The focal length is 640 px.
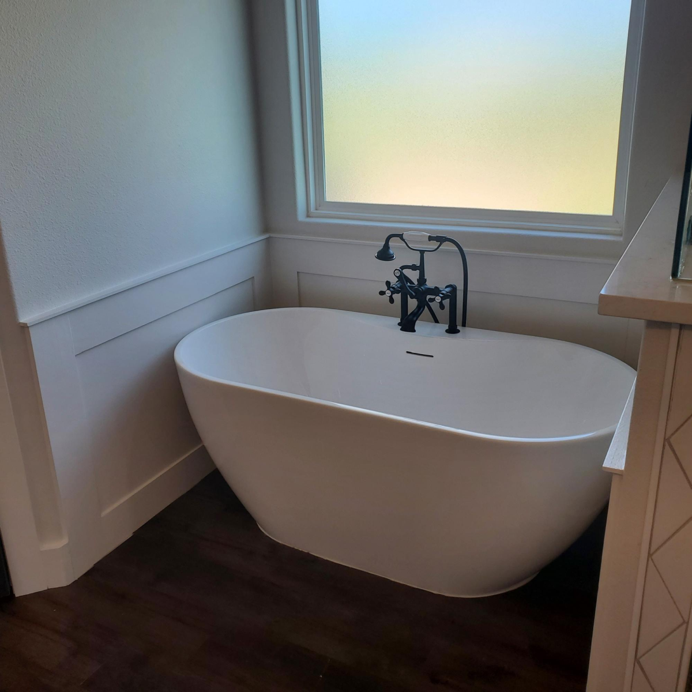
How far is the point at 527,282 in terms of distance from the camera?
2207mm

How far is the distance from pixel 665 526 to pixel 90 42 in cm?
181

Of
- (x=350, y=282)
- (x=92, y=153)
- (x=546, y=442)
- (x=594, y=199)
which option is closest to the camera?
(x=546, y=442)

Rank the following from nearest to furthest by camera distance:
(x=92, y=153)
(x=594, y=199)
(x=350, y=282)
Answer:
(x=92, y=153) → (x=594, y=199) → (x=350, y=282)

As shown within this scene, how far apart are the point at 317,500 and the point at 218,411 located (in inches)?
15.3

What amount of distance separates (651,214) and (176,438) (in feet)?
5.52

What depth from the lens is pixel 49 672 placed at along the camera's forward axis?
162 centimetres

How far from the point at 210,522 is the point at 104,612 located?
46 centimetres

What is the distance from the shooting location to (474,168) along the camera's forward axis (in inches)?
91.0

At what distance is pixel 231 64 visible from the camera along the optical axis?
7.66 ft

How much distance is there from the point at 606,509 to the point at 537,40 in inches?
61.4

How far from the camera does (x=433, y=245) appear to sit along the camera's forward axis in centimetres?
233

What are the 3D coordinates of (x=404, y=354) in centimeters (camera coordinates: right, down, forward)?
(21, 3, 232)

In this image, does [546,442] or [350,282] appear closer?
[546,442]

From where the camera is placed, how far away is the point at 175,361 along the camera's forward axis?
2.07 m

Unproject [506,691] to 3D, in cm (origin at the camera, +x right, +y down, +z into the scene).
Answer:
(38, 82, 152)

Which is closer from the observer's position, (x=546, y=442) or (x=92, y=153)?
(x=546, y=442)

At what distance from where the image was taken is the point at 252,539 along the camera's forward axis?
82.4 inches

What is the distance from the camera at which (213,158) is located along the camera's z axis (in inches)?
91.0

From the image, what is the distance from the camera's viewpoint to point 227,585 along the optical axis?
6.23 ft

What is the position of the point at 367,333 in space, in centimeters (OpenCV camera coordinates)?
(8, -5, 238)

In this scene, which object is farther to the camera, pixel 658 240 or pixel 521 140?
pixel 521 140

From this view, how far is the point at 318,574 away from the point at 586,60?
181 centimetres
